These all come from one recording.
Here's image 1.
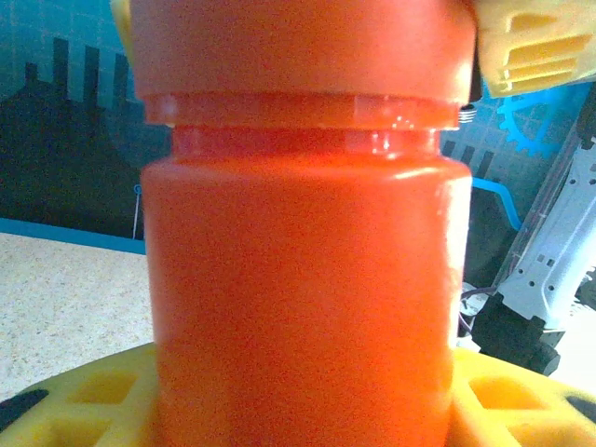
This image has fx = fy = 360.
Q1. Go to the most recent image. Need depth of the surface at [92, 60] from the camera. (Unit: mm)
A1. 544 millimeters, roughly.

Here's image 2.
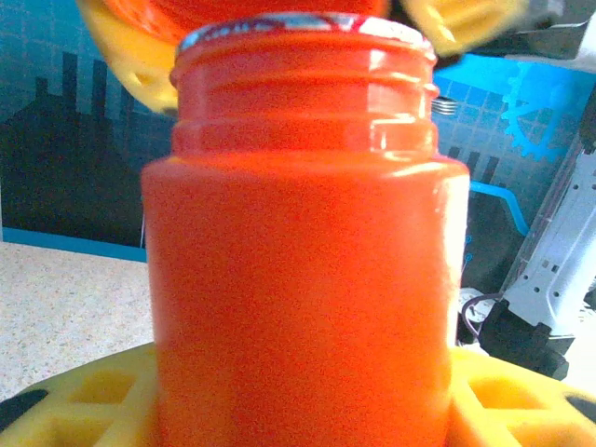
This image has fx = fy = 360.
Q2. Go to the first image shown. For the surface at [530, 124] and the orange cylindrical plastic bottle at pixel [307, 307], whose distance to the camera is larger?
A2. The surface at [530, 124] is farther.

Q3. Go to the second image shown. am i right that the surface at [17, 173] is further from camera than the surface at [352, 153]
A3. Yes

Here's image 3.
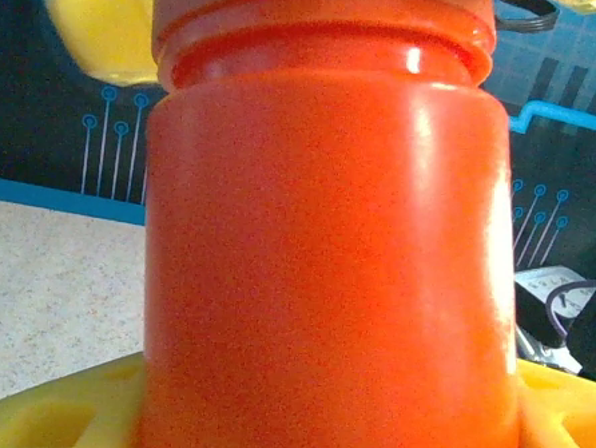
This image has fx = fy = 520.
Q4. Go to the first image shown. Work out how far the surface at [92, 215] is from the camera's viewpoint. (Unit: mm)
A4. Depth: 635 millimeters.

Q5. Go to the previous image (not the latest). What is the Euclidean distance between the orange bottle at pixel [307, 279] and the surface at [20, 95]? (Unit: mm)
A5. Close to 691 millimeters.

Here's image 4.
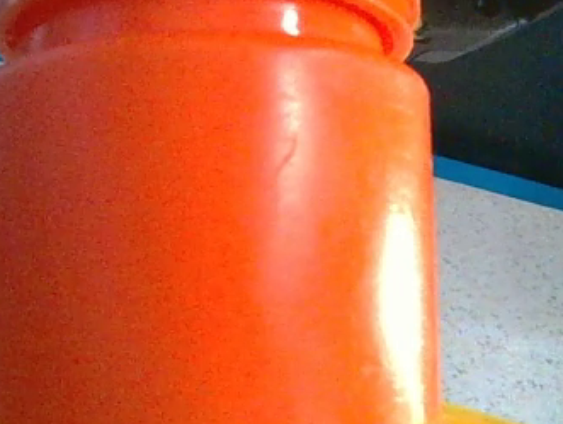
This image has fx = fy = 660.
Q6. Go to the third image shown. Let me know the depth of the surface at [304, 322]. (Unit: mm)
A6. I'd estimate 54 millimeters.

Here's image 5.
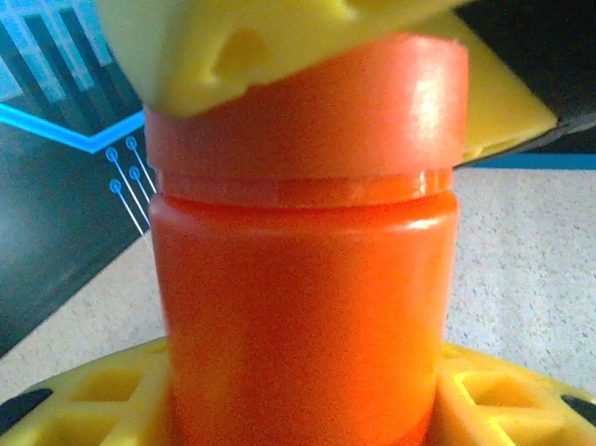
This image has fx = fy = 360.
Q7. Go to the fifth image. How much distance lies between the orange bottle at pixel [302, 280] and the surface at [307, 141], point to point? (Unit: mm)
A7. 17 millimeters or so.

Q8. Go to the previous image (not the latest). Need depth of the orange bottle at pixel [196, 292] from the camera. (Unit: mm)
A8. About 52 millimeters from the camera.

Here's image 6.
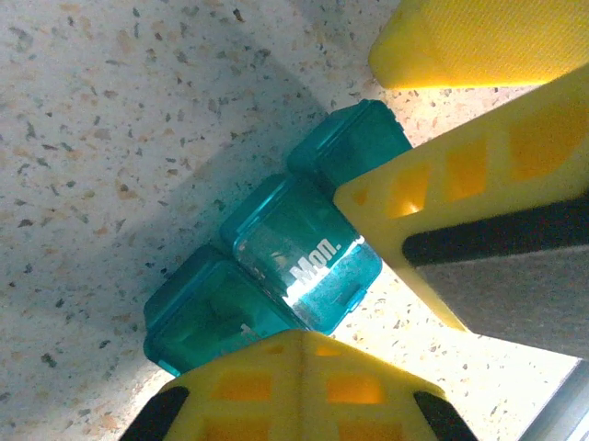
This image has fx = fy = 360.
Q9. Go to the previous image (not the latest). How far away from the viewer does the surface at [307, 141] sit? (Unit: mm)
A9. Roughly 43 millimeters.

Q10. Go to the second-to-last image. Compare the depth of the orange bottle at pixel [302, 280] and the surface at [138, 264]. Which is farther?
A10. That would be the surface at [138, 264].

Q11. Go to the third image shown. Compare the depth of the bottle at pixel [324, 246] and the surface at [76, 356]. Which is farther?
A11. the surface at [76, 356]

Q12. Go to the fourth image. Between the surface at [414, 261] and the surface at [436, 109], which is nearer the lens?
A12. That's the surface at [414, 261].

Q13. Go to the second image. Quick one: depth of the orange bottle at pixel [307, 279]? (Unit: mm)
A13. Estimated at 50 millimeters.

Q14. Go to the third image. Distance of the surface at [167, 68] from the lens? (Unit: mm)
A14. That's 68 millimeters.

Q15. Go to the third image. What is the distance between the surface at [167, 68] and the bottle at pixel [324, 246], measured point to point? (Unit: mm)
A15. My estimate is 33 millimeters.

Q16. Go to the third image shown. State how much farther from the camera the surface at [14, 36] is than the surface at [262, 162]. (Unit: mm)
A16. It's 517 millimeters deeper.

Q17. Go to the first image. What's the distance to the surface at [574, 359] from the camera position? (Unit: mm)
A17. It's about 636 millimeters away.

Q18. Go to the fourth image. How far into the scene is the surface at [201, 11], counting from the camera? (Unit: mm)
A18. 55 millimeters from the camera.

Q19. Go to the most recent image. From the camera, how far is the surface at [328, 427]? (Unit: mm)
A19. Depth: 53 millimeters.

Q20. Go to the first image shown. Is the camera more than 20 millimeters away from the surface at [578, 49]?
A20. Yes

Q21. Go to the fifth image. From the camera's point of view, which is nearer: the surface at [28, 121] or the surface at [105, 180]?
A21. The closer one is the surface at [28, 121].

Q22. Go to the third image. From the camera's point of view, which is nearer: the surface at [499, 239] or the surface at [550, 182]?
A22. That would be the surface at [499, 239].

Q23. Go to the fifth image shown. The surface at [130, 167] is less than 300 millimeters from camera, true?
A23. No

